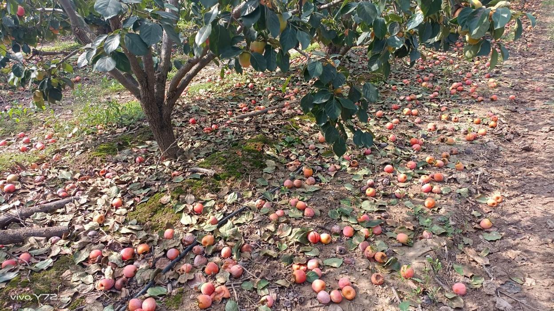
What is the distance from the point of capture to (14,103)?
506 centimetres

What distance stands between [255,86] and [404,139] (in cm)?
261

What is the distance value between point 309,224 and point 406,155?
4.89 ft

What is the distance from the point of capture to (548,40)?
6.88 metres

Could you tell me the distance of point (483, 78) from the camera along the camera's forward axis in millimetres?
5094

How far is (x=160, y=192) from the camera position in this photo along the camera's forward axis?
107 inches

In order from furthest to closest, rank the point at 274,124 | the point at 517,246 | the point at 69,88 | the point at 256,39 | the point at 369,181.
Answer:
the point at 69,88, the point at 274,124, the point at 369,181, the point at 517,246, the point at 256,39

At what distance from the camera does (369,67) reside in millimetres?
2004

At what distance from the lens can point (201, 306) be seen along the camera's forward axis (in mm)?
1834

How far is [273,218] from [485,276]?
148cm

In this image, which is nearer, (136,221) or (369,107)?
(136,221)

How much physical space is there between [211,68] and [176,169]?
4.19 meters

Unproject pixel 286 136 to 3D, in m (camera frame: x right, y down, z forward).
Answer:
(0.11, -0.22, 3.57)

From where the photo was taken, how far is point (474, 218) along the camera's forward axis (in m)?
2.48

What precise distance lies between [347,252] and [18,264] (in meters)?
2.20

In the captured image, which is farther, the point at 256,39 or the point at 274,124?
the point at 274,124

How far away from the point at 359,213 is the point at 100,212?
82.7 inches

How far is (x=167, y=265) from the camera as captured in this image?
2104mm

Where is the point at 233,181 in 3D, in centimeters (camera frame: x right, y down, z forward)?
(-40, 24, 283)

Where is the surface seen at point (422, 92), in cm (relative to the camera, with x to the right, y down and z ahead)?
(220, -95, 468)

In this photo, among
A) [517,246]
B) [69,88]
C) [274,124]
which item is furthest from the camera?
[69,88]

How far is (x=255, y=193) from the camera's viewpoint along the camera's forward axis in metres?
2.76

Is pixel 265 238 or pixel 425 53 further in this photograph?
pixel 425 53
